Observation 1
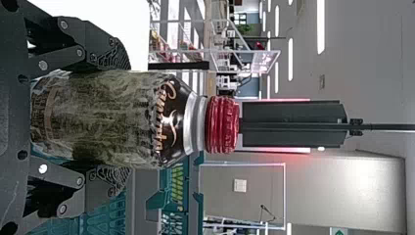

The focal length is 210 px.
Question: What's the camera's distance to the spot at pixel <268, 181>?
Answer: I'd say 2.19 meters.

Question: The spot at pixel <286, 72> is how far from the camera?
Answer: The depth is 6.15 meters.

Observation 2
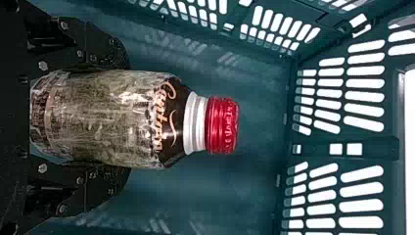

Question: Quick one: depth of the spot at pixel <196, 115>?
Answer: It's roughly 0.14 meters from the lens.

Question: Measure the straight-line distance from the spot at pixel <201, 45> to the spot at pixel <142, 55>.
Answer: About 0.09 meters apart.

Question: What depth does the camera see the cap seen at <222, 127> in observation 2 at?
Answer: About 0.14 meters.

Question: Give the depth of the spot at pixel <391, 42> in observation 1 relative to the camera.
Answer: It's 2.32 meters away.

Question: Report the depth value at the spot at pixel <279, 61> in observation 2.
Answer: 0.33 meters from the camera.

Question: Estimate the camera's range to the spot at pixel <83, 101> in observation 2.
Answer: About 0.14 meters from the camera.

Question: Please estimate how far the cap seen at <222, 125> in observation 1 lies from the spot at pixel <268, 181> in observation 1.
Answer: Around 2.25 meters.

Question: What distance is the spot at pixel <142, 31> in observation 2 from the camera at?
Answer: It's roughly 0.29 meters from the lens.

